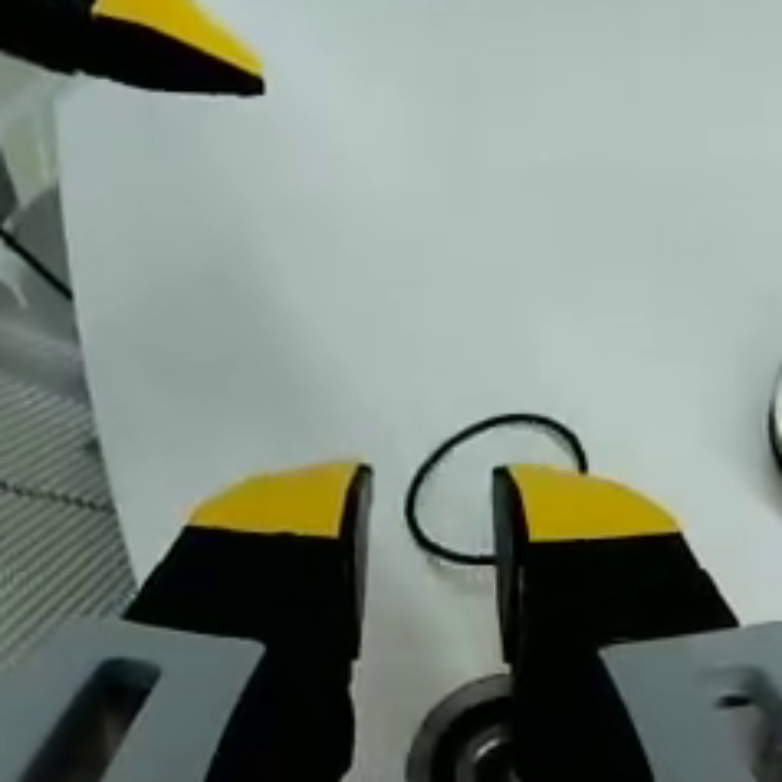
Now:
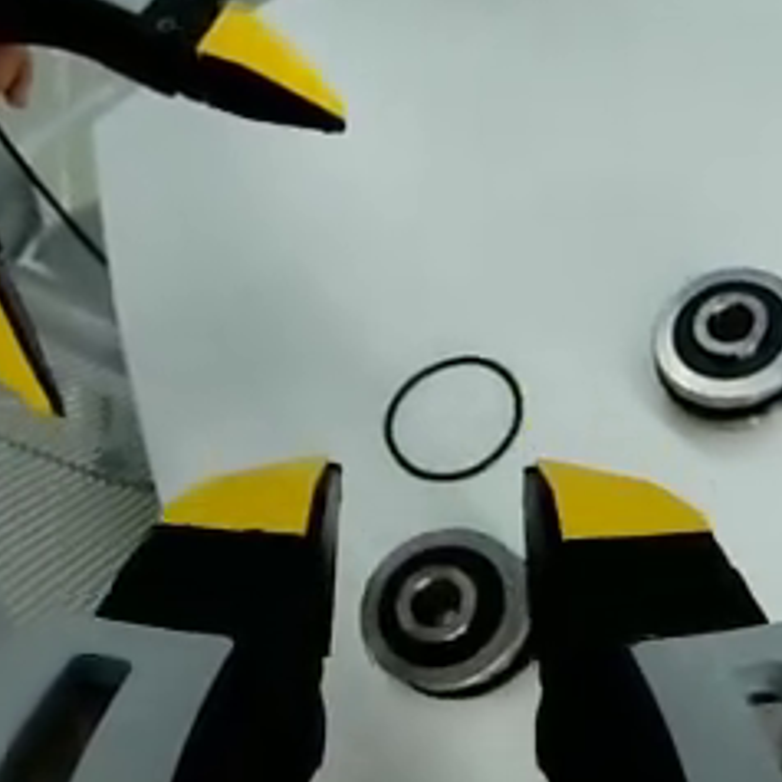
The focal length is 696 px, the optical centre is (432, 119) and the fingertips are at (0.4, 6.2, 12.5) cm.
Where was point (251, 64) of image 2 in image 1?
[156, 24]
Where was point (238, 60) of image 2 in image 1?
[140, 21]
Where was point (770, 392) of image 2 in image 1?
out of view
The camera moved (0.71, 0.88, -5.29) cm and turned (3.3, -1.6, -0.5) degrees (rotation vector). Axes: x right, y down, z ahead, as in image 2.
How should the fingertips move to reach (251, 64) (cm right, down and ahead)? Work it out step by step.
Same point in image 1: (156, 24)
Lens distortion: too large to triangulate
Estimated depth ≈ 19.2 cm
Right of the camera = (x - centre x) * depth / focal length = (251 - 432) * 19.2 / 696 = -5.0 cm
Down from the camera = (y - centre y) * depth / focal length = (64 - 119) * 19.2 / 696 = -1.5 cm
From the fingertips = (right, down, depth) - fingertips = (-5.0, -1.5, 19.2) - (0.4, 6.2, 12.5) = (-5.4, -7.7, 6.7) cm
Between the fingers? no
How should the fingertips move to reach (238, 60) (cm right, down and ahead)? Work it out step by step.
Same point in image 1: (140, 21)
Lens distortion: too large to triangulate
Estimated depth ≈ 19.1 cm
Right of the camera ≈ -5.5 cm
Down from the camera ≈ -1.7 cm
From the fingertips = (right, down, depth) - fingertips = (-5.5, -1.7, 19.1) - (0.4, 6.2, 12.5) = (-5.9, -7.9, 6.6) cm
Between the fingers? no
